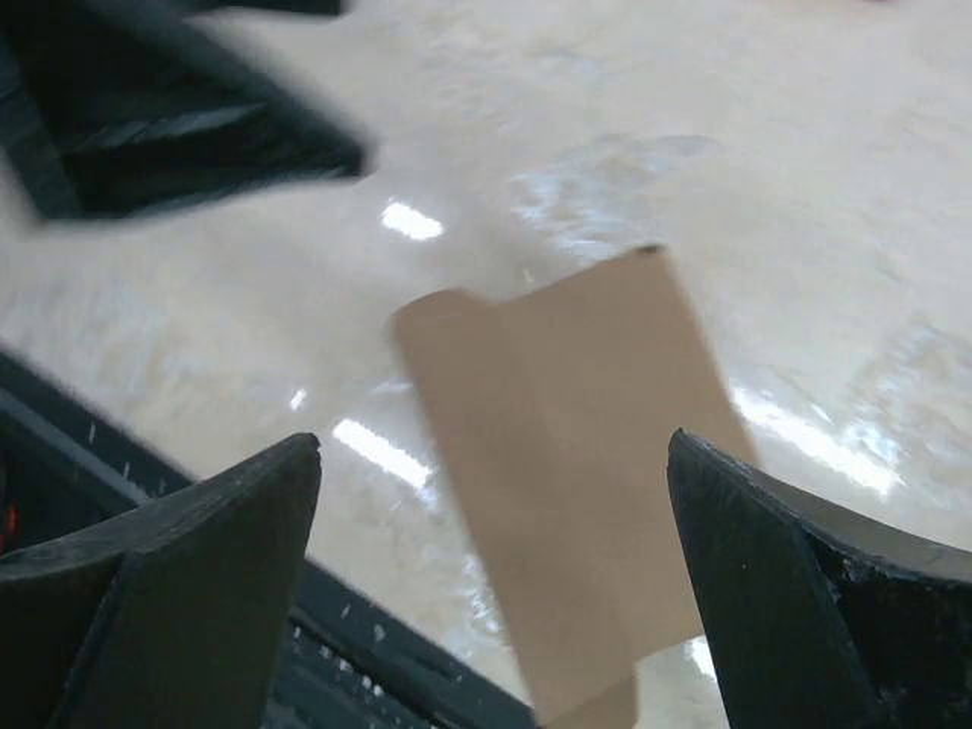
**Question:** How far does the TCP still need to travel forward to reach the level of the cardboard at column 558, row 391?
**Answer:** 8.9 cm

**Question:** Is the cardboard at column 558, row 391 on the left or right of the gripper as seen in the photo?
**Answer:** right

